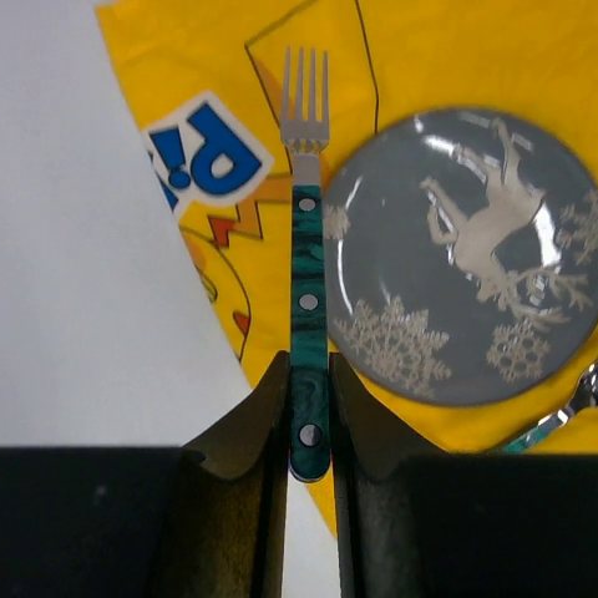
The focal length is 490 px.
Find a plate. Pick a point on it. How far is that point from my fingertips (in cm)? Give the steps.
Where the fingertips would meet: at (309, 361), depth ≈ 14.9 cm
Plate: at (470, 242), depth ≈ 35.7 cm
Forward = object depth - fingertip depth = 35.7 - 14.9 = 20.8 cm
Right of the fingertips ≈ 11.3 cm
Down from the fingertips ≈ -6.1 cm
Total distance = √(forward² + right² + down²) = √(20.8² + 11.3² + (-6.1)²) = 24.4 cm
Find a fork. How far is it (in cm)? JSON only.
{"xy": [303, 136], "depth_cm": 17.9}
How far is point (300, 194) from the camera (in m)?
0.17
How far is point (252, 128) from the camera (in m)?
0.37
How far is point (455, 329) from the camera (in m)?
0.36
